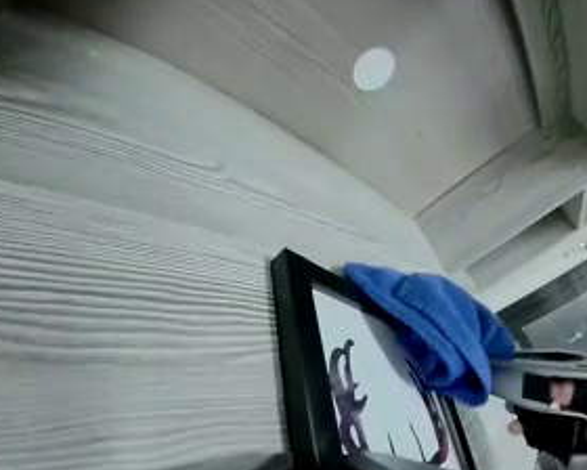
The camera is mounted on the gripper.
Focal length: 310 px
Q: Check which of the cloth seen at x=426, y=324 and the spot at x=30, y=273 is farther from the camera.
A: the cloth seen at x=426, y=324
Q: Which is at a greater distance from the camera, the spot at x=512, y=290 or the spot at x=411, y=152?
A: the spot at x=512, y=290
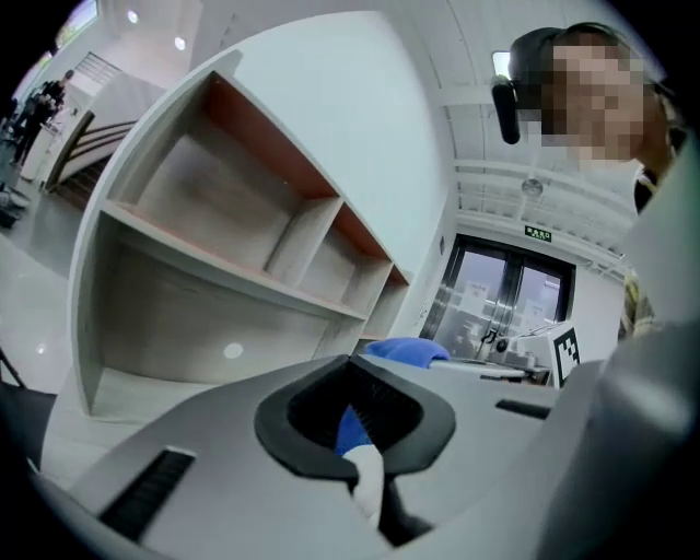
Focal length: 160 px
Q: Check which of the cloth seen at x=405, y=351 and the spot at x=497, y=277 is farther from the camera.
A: the spot at x=497, y=277
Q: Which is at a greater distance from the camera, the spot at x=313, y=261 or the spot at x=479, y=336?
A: the spot at x=479, y=336
